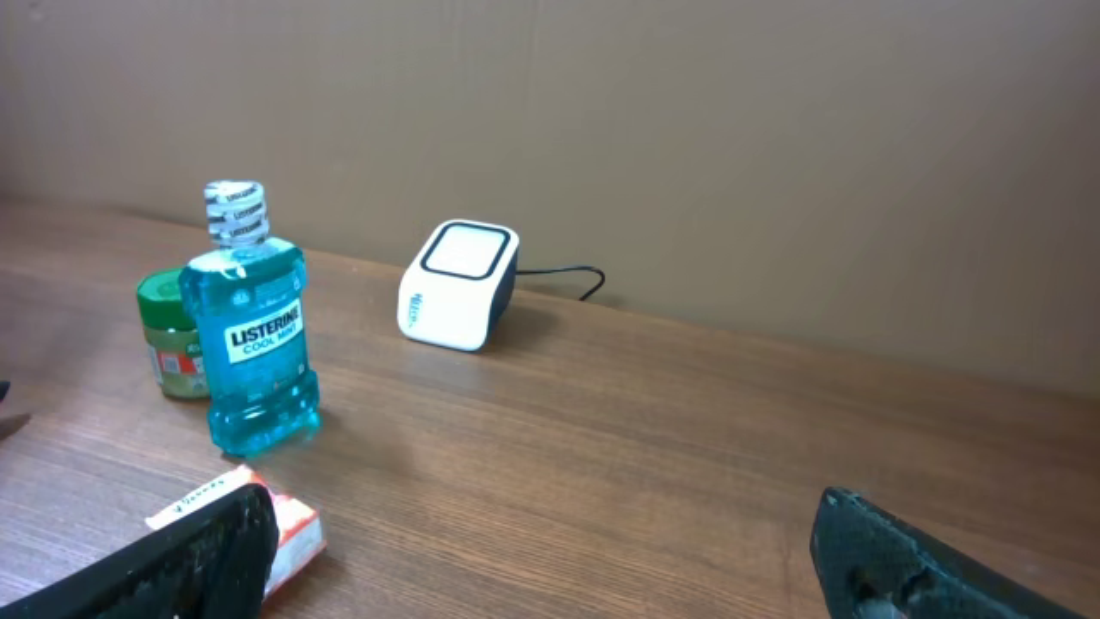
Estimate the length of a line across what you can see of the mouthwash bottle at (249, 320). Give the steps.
True size ~ 17.2 cm
Edges: (228, 181), (268, 446)
Apparent size = sqrt((268 - 228)**2 + (446 - 181)**2) = 268 px
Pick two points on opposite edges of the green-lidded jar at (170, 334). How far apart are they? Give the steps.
True size ~ 9.3 cm
Edges: (155, 274), (187, 397)
Apparent size = sqrt((187 - 155)**2 + (397 - 274)**2) = 127 px
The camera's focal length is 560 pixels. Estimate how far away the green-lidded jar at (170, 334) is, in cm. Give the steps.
Distance = focal length * true size / apparent size = 560 * 9.3 / 127 = 41.0 cm
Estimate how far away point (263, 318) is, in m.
0.341
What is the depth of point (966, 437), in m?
0.470
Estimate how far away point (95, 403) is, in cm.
40.2
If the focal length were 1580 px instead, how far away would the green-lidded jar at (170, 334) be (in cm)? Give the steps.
Distance = focal length * true size / apparent size = 1580 * 9.3 / 127 = 115.7 cm
